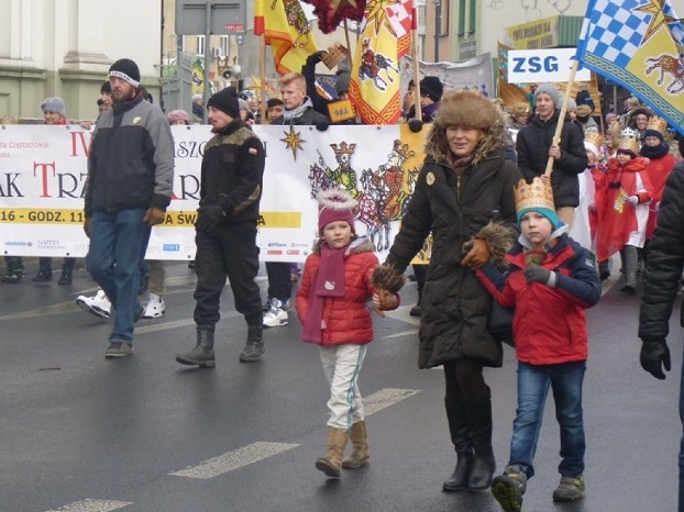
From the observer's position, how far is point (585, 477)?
23.7 ft

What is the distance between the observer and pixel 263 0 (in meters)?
14.1

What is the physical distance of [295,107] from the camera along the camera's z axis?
1312 cm

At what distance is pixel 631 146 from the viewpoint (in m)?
16.6

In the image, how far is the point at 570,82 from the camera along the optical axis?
868 cm

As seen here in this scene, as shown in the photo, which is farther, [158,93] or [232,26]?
[158,93]

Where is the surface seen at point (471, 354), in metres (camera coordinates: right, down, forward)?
(0.56, 0.43, 6.79)

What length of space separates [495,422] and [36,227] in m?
7.58

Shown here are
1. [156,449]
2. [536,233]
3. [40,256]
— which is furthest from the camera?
[40,256]

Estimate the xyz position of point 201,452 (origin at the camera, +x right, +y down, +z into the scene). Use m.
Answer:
(-0.70, 0.98, 7.76)

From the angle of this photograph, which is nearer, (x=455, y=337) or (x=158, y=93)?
(x=455, y=337)

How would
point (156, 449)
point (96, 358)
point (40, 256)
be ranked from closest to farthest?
point (156, 449) → point (96, 358) → point (40, 256)

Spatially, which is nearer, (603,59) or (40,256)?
(603,59)

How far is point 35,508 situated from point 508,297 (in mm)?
2222

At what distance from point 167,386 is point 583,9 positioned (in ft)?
187

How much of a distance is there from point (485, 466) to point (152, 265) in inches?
293

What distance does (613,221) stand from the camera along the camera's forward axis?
16.3 meters

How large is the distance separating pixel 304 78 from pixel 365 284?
570cm

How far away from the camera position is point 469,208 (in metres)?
6.91

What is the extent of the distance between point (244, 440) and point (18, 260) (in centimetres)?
868

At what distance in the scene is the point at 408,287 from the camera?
15989mm

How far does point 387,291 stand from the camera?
23.2ft

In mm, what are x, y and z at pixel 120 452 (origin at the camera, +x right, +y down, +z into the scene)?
(-1109, 982, 7768)
